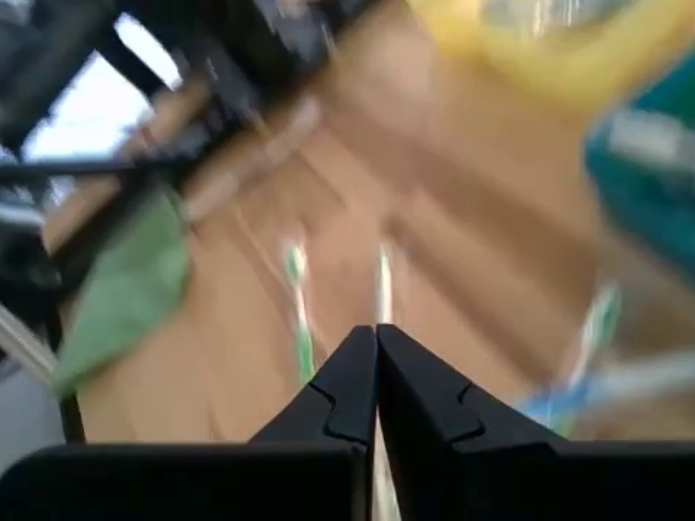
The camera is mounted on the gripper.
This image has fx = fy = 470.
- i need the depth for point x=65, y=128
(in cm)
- Approx. 72.1 centimetres.
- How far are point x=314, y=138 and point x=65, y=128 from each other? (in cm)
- Approx. 50.5 centimetres.
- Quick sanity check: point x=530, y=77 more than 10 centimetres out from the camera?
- Yes.
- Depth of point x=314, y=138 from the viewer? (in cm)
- Approx. 44.5 centimetres.
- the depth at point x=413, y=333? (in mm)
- Approx. 316 millimetres.
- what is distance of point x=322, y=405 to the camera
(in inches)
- Approx. 2.6 inches.
